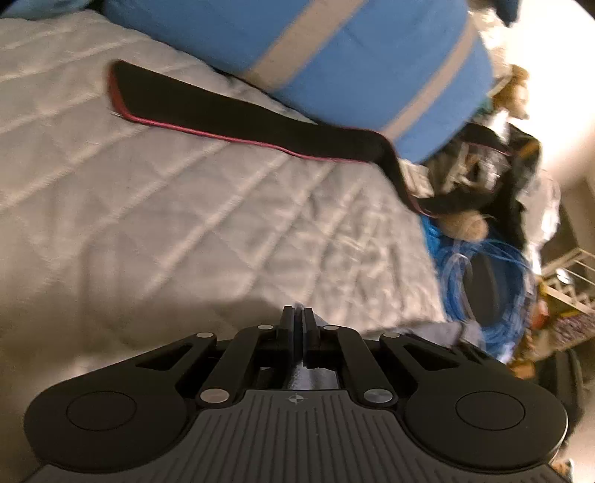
1. Order the spot at pixel (470, 375) and the spot at pixel (180, 245) by distance to the camera: which is closest?
[A] the spot at pixel (470, 375) [B] the spot at pixel (180, 245)
[A]
2. If you stretched a string from the spot at pixel (254, 338) straight to the spot at pixel (78, 254), how long would it be?
[A] 14.6 cm [B] 9.1 cm
[B]
3. Depth estimate for the spot at pixel (179, 84), please.
[A] 17.0 cm [B] 8.2 cm [C] 3.9 cm
[A]
4. Give me the range from the camera to the spot at pixel (254, 338).
[A] 9.2 cm [B] 38.7 cm [C] 4.5 cm [D] 18.8 cm
[A]
5. Is the camera closer to the spot at pixel (159, 47) than to the spot at pixel (78, 254)?
[A] Yes [B] No
[B]
